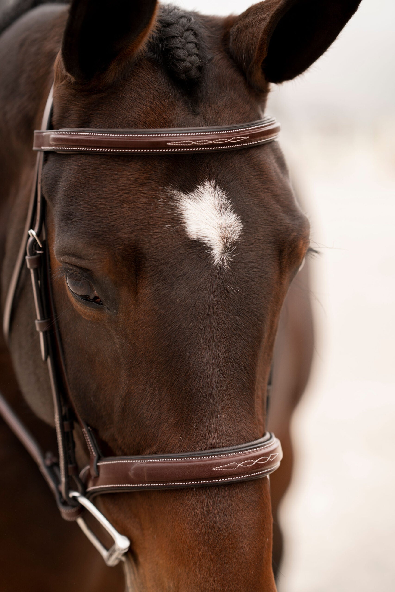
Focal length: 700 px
the padded browband at (x=157, y=138) distance from viewpoint (centimetres):
67.7
lens-to-pixel (x=244, y=208) distance (centimetres):
68.5
depth to pixel (x=18, y=115) (centimetres):
88.3
